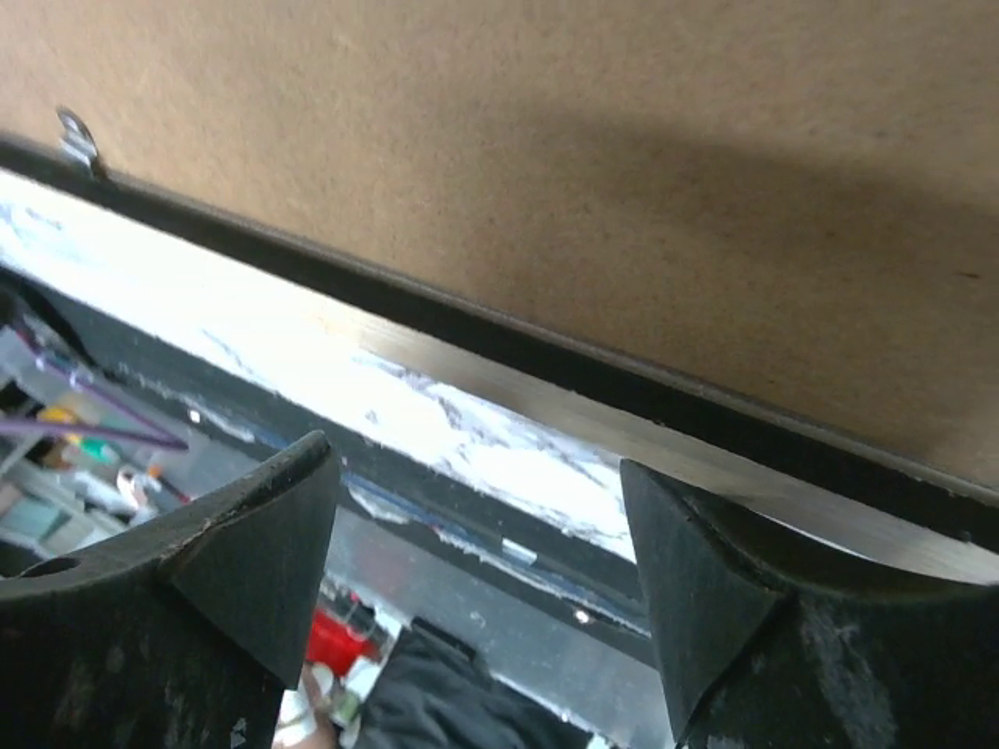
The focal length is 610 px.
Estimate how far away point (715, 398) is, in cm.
11.6
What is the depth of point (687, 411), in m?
0.117
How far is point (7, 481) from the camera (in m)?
2.199
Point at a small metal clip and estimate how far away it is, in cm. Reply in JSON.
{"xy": [78, 144], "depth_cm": 16.3}
